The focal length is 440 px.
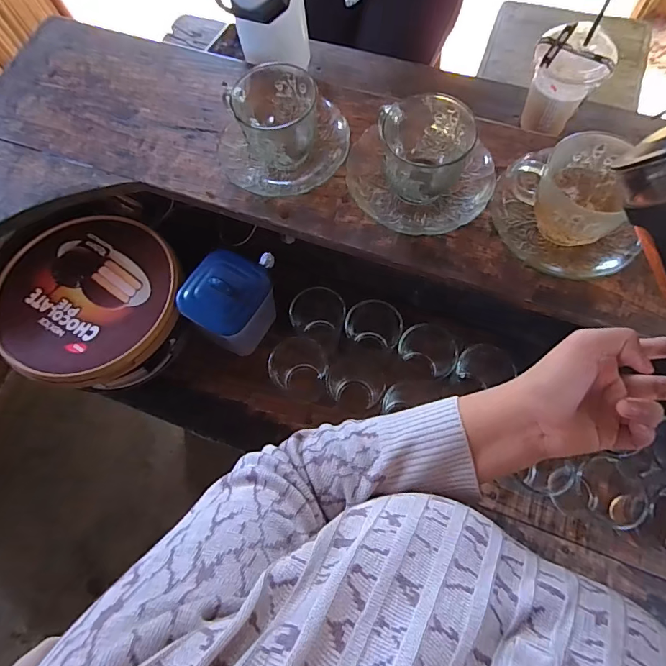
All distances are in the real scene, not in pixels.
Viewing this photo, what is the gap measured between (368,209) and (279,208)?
91 millimetres

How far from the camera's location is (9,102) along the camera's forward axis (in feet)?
1.630

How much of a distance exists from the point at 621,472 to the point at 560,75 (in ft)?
1.514

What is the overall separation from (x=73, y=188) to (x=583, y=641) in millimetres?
561

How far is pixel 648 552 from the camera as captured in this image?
0.449 meters

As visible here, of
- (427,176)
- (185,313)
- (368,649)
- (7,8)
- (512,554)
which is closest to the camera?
(368,649)

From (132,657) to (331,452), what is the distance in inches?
7.27

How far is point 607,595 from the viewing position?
28.1 cm

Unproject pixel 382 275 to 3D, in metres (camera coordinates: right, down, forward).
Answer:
(0.065, -0.078, 0.571)

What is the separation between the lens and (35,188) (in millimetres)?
457

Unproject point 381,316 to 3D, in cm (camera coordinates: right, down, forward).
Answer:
(6.3, -2.4, 56.9)

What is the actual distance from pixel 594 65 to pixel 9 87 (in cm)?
69.6

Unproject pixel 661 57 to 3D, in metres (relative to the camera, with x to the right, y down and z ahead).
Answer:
(1.621, -1.365, 2.087)

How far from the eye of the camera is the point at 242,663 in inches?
7.58

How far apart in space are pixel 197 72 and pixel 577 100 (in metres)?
0.475

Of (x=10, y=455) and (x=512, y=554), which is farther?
(x=10, y=455)

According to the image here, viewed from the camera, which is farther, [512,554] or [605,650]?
[512,554]

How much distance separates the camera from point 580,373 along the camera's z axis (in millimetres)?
298

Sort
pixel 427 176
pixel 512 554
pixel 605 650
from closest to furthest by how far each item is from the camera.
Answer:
1. pixel 605 650
2. pixel 512 554
3. pixel 427 176

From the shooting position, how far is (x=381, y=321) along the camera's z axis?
568 millimetres

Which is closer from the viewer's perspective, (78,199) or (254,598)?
(254,598)

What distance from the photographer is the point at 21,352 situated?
44.8 cm

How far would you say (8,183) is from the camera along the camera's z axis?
45.9cm
